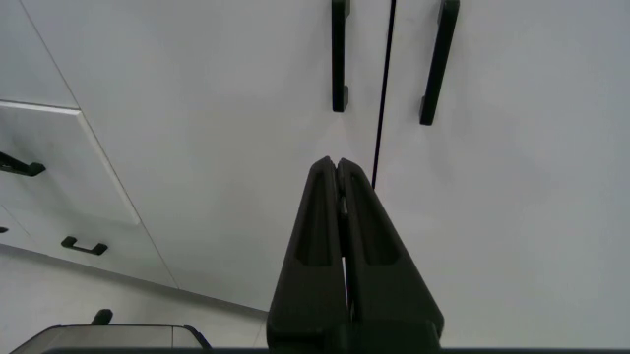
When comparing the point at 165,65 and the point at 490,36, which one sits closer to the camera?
the point at 490,36

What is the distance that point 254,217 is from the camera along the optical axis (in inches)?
17.75

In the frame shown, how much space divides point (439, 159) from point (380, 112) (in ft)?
0.239

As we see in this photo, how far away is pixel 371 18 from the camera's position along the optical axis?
0.240m

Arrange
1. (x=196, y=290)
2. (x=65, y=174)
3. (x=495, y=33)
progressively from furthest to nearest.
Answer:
1. (x=196, y=290)
2. (x=65, y=174)
3. (x=495, y=33)

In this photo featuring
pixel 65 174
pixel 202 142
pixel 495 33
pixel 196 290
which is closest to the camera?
pixel 495 33

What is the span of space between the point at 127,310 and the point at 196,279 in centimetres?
27.6

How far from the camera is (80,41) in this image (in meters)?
0.337

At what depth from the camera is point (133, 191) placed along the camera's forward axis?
0.498m

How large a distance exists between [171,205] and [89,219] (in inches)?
9.27

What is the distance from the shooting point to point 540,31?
21.3 centimetres

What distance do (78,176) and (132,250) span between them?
7.70 inches

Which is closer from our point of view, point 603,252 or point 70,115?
point 603,252

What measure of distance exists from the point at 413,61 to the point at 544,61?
91 millimetres

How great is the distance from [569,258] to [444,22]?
287mm

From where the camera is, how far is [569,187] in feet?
0.916

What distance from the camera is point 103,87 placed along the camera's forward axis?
0.370m

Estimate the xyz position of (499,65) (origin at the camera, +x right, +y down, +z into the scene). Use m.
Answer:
(0.139, -0.087, 0.234)

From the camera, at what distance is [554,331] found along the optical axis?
1.338ft

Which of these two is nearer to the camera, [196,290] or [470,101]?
[470,101]

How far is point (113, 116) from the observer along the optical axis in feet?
1.307

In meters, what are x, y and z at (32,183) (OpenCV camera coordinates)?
(-0.506, 0.004, 0.566)

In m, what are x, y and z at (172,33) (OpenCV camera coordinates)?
(-0.134, -0.141, 0.300)
